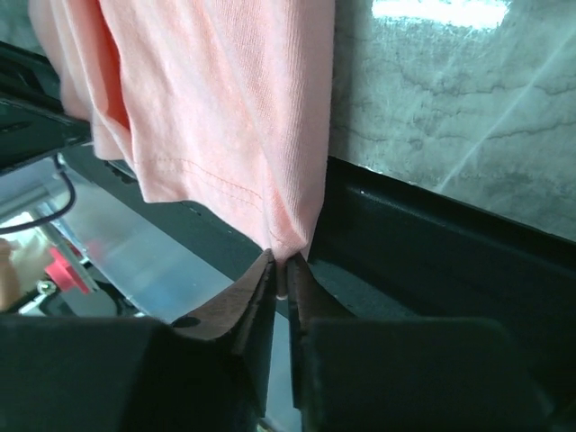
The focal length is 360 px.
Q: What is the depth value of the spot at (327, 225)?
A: about 0.142 meters
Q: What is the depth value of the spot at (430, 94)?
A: about 0.086 meters
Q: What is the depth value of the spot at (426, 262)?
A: about 0.117 meters
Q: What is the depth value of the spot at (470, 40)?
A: about 0.073 meters
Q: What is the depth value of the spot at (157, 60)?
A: about 0.142 meters
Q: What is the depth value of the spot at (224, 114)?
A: about 0.130 meters
